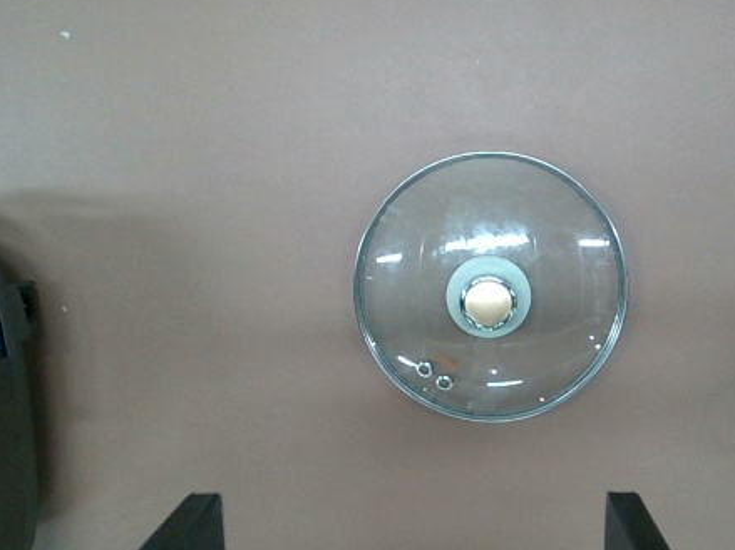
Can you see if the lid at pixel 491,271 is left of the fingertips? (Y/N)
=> N
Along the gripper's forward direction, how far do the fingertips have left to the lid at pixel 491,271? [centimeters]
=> 40.2 centimeters
